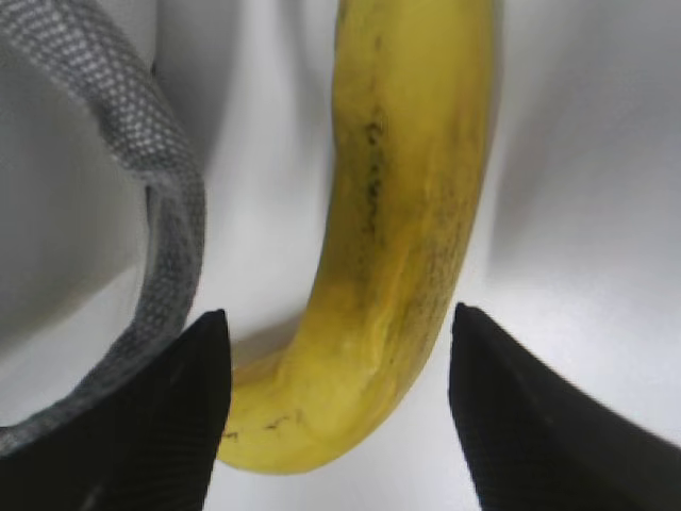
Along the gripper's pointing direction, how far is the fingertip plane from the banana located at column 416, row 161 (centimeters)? Along where the gripper points, the separation between its tips and the banana located at column 416, row 161 is 1.1 cm.
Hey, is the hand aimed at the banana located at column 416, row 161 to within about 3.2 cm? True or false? False
